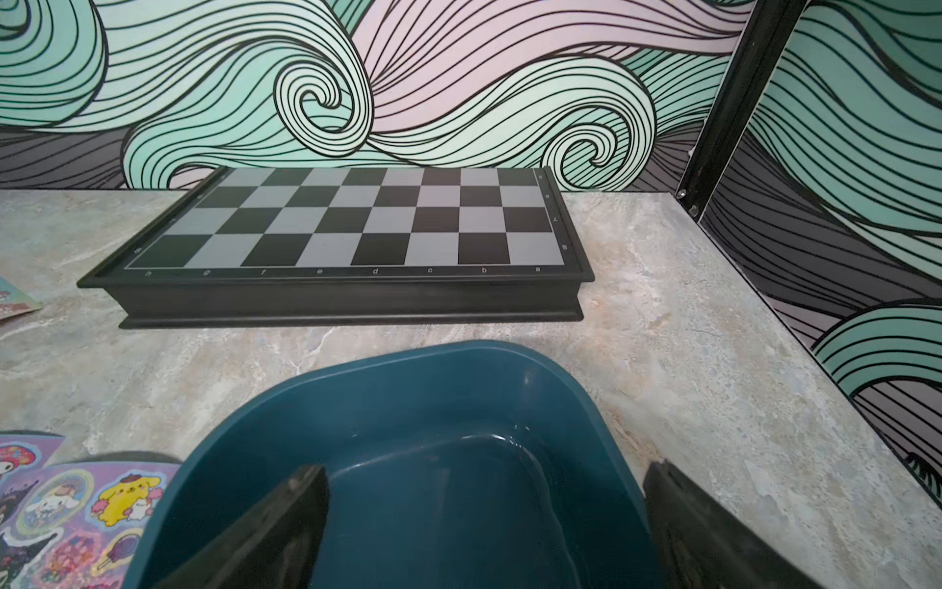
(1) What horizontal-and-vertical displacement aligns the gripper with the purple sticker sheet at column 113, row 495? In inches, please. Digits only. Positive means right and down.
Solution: [-7, 3]
